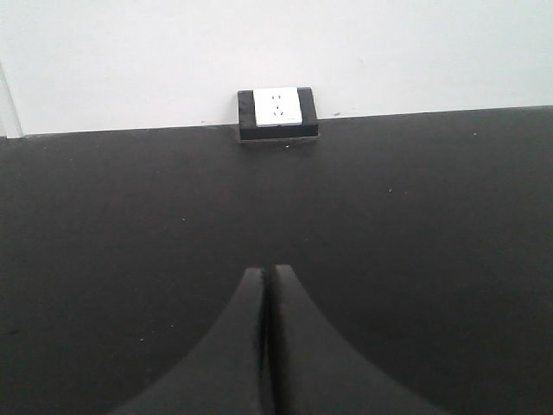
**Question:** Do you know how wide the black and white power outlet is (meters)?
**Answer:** Somewhere near 0.145 meters.

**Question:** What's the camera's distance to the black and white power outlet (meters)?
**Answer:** It's about 0.793 meters away.

